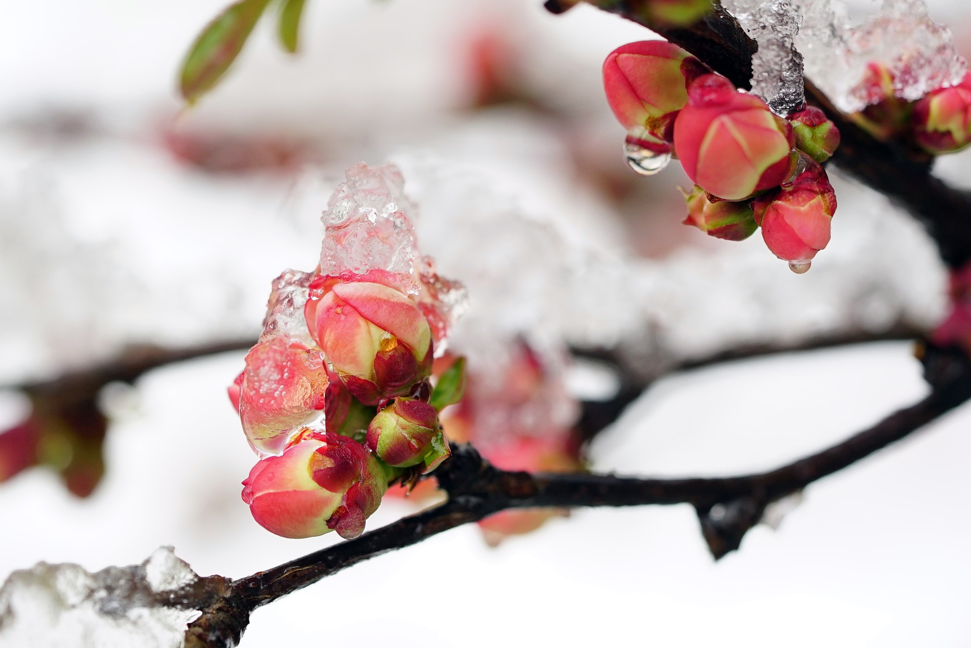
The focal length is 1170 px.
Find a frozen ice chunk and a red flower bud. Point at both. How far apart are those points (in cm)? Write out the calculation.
Frozen ice chunk: pixel (387, 243), depth: about 9.8 cm
Red flower bud: pixel (315, 487), depth: about 8.7 cm
Difference across the image: about 1.9 cm
Depth difference = 9.8 - 8.7 = 1.1 cm
Distance = sqrt(difference across the image^2 + depth difference^2) = sqrt(1.9^2 + 1.1^2) = 2.2 cm
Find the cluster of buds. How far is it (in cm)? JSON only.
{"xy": [346, 374], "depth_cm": 9.3}
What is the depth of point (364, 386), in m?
0.09
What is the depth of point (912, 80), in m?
0.11
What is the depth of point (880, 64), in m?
0.11
